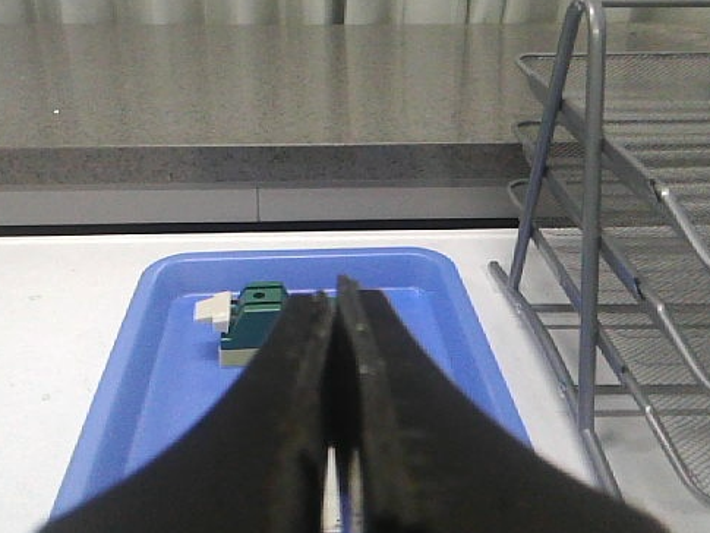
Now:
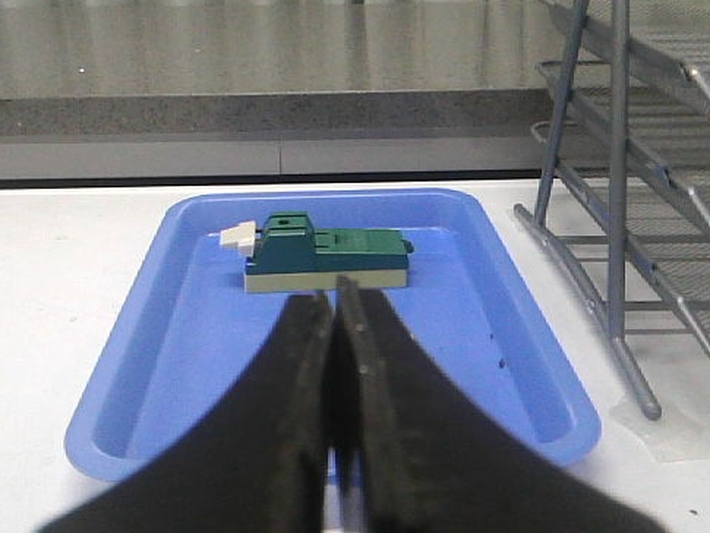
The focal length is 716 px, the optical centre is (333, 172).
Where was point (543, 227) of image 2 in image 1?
[518, 292]
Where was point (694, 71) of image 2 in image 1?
[664, 192]
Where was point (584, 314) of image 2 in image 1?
[555, 394]
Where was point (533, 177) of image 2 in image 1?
[509, 227]
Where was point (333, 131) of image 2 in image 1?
[310, 180]
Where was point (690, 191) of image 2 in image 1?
[658, 307]
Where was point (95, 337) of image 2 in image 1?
[68, 420]
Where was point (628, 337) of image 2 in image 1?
[597, 422]
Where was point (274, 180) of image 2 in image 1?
[251, 227]
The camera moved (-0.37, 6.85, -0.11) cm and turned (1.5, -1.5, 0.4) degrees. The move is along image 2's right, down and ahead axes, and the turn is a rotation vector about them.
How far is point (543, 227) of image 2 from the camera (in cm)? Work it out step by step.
Match in image 1: (518, 292)
Lens distortion: small
Corrected for the turn = (518, 292) rotated by (-1.5, 1.5, -0.4) degrees = (540, 311)
Disparity in y = 311 - 227 = 84 px
Pixels from centre = 311 - 172 = 139 px
Depth = (focal length * move down - pixels from centre * move ahead) / disparity = (716 * 6.85 - 139 * (-0.11)) / 84 = (4904.6 - (-15.29)) / 84 = 4919.89 / 84 = 58.6 cm
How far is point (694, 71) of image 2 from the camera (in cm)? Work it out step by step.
Match in image 1: (664, 192)
Lens distortion: small
Corrected for the turn = (664, 192) rotated by (-1.5, 1.5, -0.4) degrees = (688, 209)
Disparity in y = 209 - 71 = 138 px
Pixels from centre = 209 - 172 = 37 px
Depth = (focal length * move down - pixels from centre * move ahead) / disparity = (716 * 6.85 - 37 * (-0.11)) / 138 = (4904.6 - (-4.07)) / 138 = 4908.67 / 138 = 35.6 cm
